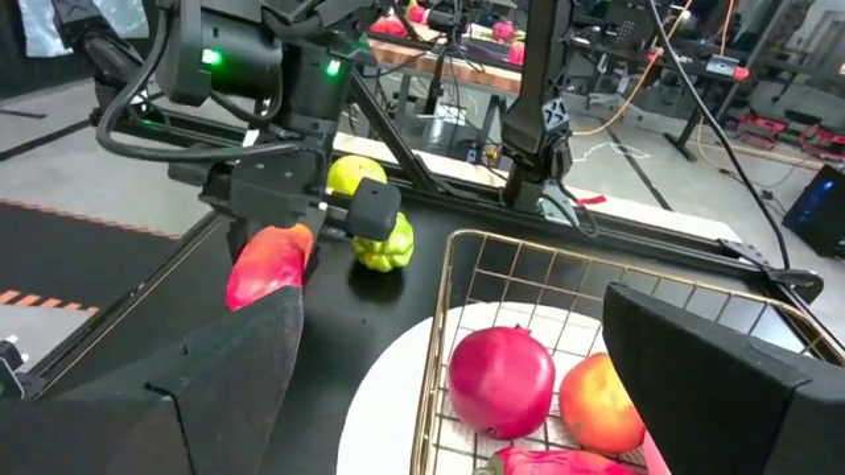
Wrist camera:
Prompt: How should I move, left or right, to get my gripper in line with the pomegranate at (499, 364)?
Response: right

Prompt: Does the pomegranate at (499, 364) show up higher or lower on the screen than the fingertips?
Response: lower

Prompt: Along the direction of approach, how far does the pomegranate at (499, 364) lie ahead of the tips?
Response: about 153 millimeters

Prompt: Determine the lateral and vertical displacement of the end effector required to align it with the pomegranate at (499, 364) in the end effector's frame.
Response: 45 millimeters right; 135 millimeters down

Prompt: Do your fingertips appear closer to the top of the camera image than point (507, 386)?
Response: yes

